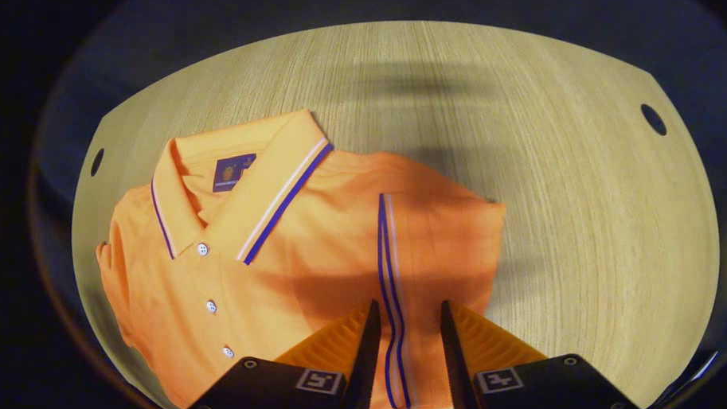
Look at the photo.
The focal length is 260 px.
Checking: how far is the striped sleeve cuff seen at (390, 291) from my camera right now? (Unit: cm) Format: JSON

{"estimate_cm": 14.3}

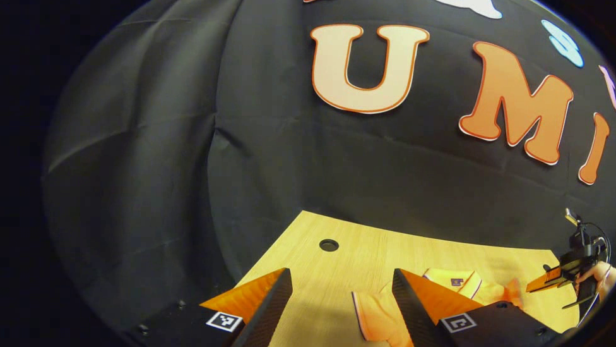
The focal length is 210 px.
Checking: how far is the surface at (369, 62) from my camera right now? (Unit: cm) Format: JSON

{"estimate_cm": 45.2}

